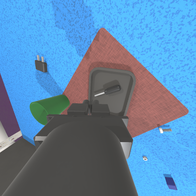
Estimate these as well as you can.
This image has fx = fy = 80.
(1) Determine whether the cube @ (170, 183) is positioned at a distance of less than 50 centimetres from the camera.
Solution: Yes.
(2) Compute the depth of the nut @ (145, 158) in camera coordinates. Measure in centimeters. Tell me briefly.
Solution: Somewhere near 29.1 centimetres.
(3) The plug @ (41, 64) closer than the cup @ (49, 107)?
Solution: No.
